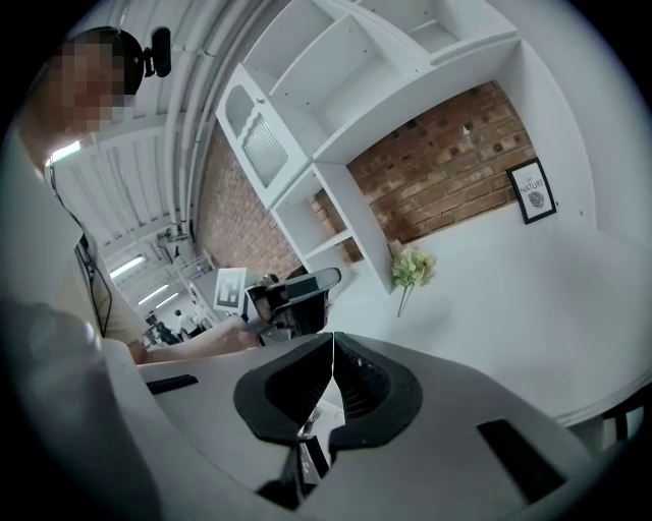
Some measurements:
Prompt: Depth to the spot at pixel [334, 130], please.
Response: about 523 millimetres

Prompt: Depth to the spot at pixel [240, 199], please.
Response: about 1157 millimetres

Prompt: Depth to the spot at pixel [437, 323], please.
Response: about 287 millimetres

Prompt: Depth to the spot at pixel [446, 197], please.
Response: about 502 millimetres

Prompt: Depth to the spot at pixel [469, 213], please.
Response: about 478 millimetres

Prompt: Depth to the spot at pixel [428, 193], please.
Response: about 532 millimetres

